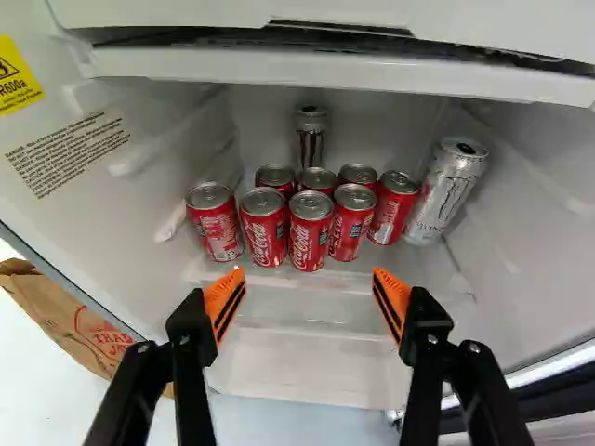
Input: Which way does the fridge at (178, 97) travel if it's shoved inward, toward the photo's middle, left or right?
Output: Right
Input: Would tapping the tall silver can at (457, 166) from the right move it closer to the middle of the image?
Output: Yes
